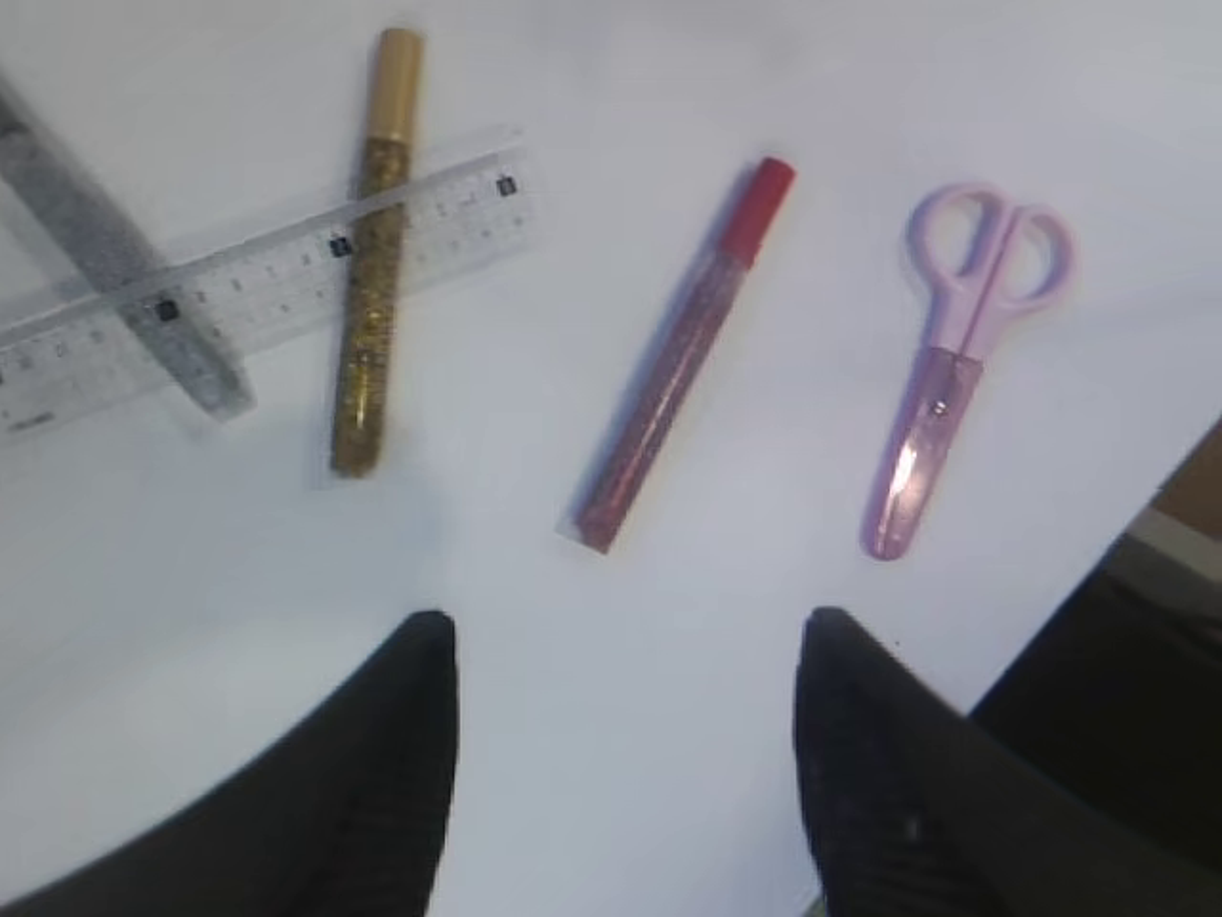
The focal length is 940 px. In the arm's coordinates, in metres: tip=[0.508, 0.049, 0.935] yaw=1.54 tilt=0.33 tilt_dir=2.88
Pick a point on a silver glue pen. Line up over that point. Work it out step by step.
Silver glue pen: at (113, 258)
Spot straight below the gripper: (580, 504)
Gap right in the picture: about -0.132 m
Gap up in the picture: about 0.071 m
Picture right, in the arm's axes = (cos(yaw), sin(yaw)) = (cos(1.54), sin(1.54)) = (0.031, 1.000)
Picture up, in the arm's axes = (-sin(yaw), cos(yaw)) = (-1.000, 0.031)
Move = gap right * picture right + gap up * picture up = -0.132 * (0.031, 1.000) + 0.071 * (-1.000, 0.031) = (-0.075, -0.130) m
Target = tip + move = (0.508, 0.049) + (-0.075, -0.130) = (0.433, -0.081) m
Length of the move = sqrt((-0.075)^2 + (-0.130)^2) = 0.150 m
Lined up before moving (within 0.02 m)? 0.150 >= 0.02, so no
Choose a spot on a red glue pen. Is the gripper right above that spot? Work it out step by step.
Red glue pen: at (676, 356)
Spot straight below the gripper: (580, 504)
Gap right in the picture: about 0.029 m
Gap up in the picture: about 0.046 m
Picture right, in the arm's axes = (cos(yaw), sin(yaw)) = (cos(1.54), sin(1.54)) = (0.031, 1.000)
Picture up, in the arm's axes = (-sin(yaw), cos(yaw)) = (-1.000, 0.031)
Move = gap right * picture right + gap up * picture up = 0.029 * (0.031, 1.000) + 0.046 * (-1.000, 0.031) = (-0.045, 0.030) m
Target = tip + move = (0.508, 0.049) + (-0.045, 0.030) = (0.463, 0.079) m
Length of the move = sqrt((-0.045)^2 + 0.030^2) = 0.054 m
Lined up (within 0.02 m)? 0.054 >= 0.02, so no
